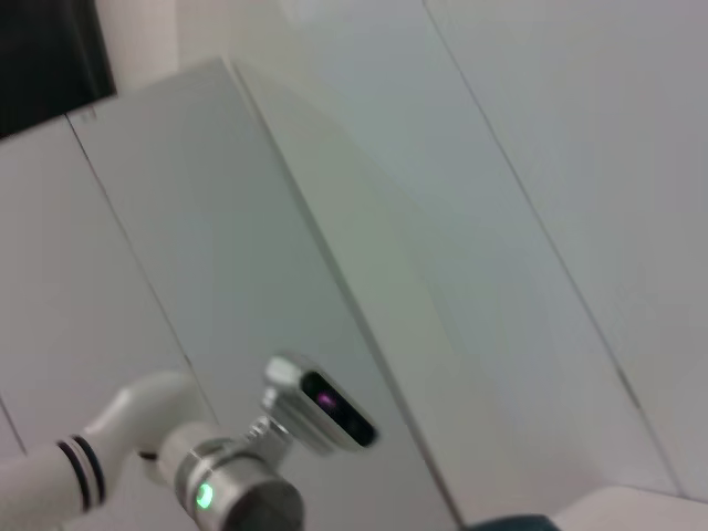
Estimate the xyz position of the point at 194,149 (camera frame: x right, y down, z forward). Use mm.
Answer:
(-343, -241, 1377)

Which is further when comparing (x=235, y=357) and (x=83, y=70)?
(x=83, y=70)

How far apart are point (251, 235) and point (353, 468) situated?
53.3 centimetres

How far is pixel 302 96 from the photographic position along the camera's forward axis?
1144mm

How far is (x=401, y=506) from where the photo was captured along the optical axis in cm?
140.7

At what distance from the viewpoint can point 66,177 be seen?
4.407 feet

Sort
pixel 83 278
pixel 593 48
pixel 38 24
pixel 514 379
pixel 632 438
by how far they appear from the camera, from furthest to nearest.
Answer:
pixel 38 24 → pixel 83 278 → pixel 514 379 → pixel 632 438 → pixel 593 48

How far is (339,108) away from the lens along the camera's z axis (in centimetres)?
102.1

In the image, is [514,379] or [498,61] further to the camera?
[514,379]

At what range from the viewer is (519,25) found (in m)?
0.589

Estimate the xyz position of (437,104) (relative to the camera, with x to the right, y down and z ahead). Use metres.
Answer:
(0.086, -0.186, 0.763)

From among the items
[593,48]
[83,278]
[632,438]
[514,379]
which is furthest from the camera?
[83,278]

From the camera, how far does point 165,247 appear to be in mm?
1376

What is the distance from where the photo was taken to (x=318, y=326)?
1416 millimetres

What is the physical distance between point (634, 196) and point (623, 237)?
0.046m

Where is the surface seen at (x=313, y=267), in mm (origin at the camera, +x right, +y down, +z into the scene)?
(-102, -1, 1420)

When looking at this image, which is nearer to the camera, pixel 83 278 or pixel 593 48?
pixel 593 48

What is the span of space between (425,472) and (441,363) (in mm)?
420

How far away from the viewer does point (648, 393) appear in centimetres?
64.6

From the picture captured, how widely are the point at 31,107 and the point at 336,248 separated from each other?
163.5 cm

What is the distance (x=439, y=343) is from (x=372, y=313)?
0.277m

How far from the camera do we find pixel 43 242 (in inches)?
52.69

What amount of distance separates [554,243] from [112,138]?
99.3cm
